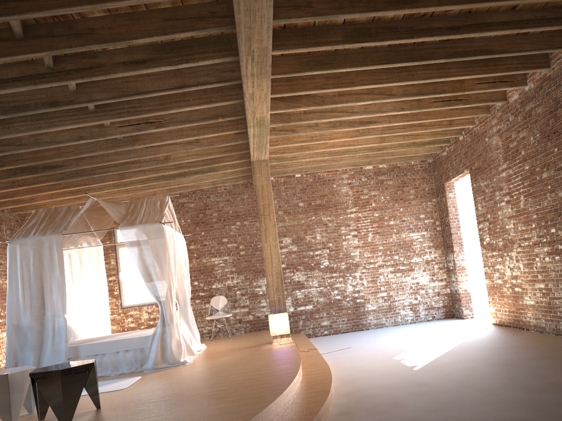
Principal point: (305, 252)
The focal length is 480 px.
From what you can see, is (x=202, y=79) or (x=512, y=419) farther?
(x=202, y=79)

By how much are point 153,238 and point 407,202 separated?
615 cm

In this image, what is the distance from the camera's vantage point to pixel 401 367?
6.35 metres

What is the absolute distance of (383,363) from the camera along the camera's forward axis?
265 inches

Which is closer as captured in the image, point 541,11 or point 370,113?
point 541,11

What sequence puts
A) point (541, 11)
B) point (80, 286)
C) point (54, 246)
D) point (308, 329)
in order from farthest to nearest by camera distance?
point (308, 329) → point (80, 286) → point (54, 246) → point (541, 11)

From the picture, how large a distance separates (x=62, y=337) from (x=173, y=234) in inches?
87.1

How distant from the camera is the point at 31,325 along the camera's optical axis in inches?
270

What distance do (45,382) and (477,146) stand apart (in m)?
7.78

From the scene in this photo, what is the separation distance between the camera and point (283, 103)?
22.3 ft

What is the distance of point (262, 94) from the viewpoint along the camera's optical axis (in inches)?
214

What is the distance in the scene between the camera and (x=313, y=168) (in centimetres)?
1096

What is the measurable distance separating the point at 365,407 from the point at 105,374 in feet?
13.3

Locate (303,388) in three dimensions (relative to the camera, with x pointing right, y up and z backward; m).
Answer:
(-0.01, -1.46, -5.16)

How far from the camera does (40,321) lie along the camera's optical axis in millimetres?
6939

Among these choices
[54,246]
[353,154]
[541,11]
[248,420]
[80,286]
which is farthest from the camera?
[353,154]

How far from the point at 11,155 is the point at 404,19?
18.8 feet

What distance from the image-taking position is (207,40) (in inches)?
196

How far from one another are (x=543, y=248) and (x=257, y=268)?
5.81 m

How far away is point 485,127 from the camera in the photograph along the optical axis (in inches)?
335

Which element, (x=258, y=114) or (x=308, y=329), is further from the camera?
(x=308, y=329)

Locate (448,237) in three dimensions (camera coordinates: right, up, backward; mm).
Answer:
(3191, 328, -10807)

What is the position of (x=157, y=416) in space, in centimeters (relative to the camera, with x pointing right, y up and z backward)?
(-124, -140, -411)
